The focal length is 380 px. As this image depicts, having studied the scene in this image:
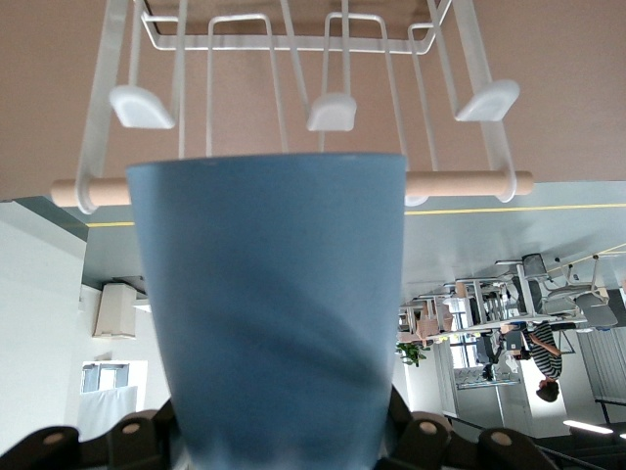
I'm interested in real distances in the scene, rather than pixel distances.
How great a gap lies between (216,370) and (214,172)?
48mm

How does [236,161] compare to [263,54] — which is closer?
[236,161]

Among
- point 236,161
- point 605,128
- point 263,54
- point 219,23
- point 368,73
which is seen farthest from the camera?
point 605,128

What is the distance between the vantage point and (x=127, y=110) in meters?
0.147

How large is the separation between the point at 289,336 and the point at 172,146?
1.378ft

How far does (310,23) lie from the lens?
0.988 ft

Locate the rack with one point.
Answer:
[292, 107]

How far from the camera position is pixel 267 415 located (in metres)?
0.093

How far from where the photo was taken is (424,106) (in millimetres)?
270

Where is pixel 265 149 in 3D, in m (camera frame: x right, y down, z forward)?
(-0.062, -0.111, 0.468)

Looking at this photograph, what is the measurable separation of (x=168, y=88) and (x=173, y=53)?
46 mm

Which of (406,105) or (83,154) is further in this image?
(406,105)

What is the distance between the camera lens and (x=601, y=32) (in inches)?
13.12

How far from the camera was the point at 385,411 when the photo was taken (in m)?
0.114

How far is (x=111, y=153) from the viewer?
0.454m

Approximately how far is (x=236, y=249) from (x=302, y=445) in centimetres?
5.3

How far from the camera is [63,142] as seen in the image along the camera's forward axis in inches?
16.84

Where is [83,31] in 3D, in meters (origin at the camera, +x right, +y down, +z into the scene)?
(-0.182, -0.162, 0.294)
